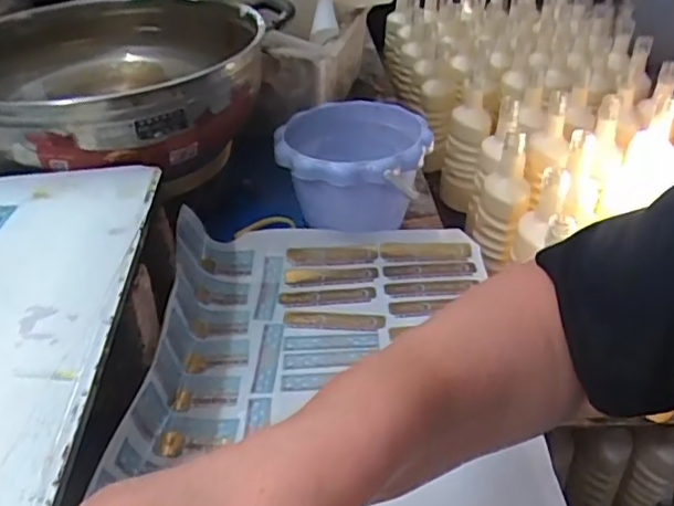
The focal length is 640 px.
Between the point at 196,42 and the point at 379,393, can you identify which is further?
the point at 196,42

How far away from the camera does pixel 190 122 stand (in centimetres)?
56.9

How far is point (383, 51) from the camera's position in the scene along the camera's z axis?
75.61 inches

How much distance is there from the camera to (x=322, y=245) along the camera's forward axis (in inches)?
25.77

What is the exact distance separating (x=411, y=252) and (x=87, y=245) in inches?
12.68

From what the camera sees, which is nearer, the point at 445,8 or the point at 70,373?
the point at 70,373

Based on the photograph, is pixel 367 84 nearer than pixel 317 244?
No

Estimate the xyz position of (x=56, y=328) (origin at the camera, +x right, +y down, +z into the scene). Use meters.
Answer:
(-0.173, 0.047, 0.396)

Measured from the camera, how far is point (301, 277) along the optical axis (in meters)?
0.632

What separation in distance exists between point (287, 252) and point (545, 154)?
60.2cm

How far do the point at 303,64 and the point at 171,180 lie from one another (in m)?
0.280

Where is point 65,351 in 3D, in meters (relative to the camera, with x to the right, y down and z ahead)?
(-0.159, 0.058, 0.376)

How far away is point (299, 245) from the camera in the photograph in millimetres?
653

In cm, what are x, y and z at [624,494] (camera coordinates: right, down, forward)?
(41.5, 34.8, 92.3)

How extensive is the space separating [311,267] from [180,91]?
0.689ft

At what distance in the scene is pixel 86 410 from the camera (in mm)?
351

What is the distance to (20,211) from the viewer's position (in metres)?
0.505

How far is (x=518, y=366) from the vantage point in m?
0.313

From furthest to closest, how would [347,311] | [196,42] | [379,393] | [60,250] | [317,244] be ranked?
[196,42] > [317,244] > [347,311] > [60,250] > [379,393]

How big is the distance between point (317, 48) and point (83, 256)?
0.454 meters

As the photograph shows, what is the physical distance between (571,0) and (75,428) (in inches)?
64.56

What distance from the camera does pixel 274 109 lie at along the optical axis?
33.84 inches

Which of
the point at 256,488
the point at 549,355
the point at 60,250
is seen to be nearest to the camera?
the point at 256,488
